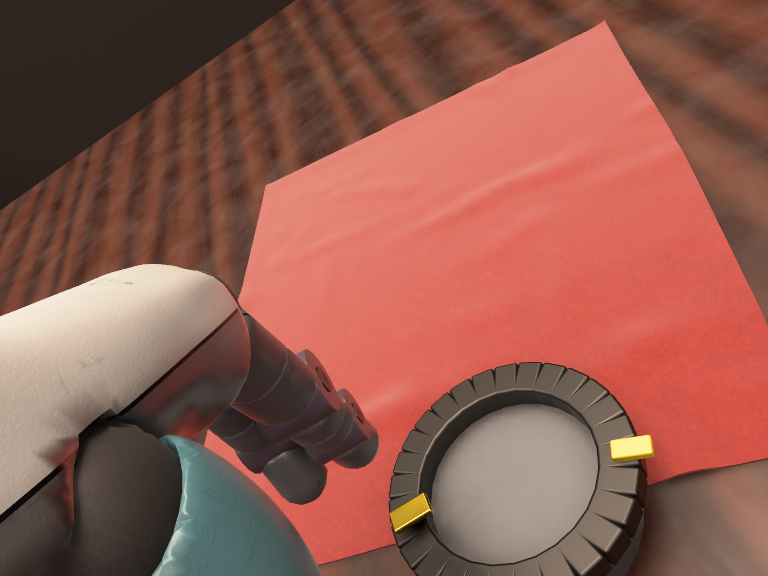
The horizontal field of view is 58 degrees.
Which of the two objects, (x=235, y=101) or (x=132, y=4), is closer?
(x=235, y=101)

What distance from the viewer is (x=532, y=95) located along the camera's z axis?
1.773ft

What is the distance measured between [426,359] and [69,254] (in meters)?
0.581

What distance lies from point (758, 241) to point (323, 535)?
26.8cm

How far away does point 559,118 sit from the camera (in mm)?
502

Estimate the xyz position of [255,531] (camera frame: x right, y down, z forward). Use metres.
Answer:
(-0.018, 0.034, 0.098)

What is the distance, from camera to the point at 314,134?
0.699m

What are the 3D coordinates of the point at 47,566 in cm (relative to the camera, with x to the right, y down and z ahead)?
(-3.8, 3.1, 7.7)

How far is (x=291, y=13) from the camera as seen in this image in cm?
101.9

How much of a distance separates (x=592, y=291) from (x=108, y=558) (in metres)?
0.331

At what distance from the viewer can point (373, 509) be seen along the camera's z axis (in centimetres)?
35.6

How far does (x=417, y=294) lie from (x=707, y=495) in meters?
0.219

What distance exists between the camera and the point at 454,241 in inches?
18.46

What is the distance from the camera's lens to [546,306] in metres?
0.388

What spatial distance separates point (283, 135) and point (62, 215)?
387mm

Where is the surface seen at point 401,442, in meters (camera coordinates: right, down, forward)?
(0.010, 0.084, 0.376)

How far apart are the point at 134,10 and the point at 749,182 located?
202.3 centimetres

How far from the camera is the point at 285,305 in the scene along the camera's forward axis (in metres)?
0.520

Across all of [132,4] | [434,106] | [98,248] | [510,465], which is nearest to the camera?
[510,465]

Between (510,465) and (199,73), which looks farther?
(199,73)

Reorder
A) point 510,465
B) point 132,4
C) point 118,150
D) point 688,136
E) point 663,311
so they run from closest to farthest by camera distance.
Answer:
point 510,465
point 663,311
point 688,136
point 118,150
point 132,4

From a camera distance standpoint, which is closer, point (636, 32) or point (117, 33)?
point (636, 32)

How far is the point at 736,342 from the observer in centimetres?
31.6
